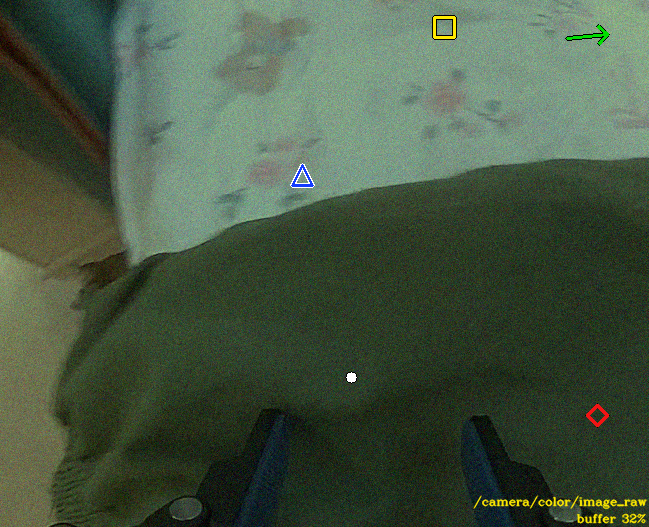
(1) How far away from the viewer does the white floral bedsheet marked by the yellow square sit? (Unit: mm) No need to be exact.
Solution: 219 mm, roughly.
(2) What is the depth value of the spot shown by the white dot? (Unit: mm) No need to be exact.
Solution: The depth is 120 mm.
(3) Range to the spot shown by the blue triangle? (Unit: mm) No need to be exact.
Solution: Maybe 199 mm.
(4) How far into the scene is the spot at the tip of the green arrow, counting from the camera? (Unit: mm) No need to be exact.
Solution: Roughly 200 mm.
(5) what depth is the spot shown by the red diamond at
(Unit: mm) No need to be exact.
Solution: Somewhere near 115 mm.
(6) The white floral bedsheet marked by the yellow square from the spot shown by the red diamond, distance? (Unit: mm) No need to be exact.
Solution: Somewhere around 209 mm.
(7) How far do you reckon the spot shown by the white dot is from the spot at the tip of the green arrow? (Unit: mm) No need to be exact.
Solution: It comes to 245 mm.
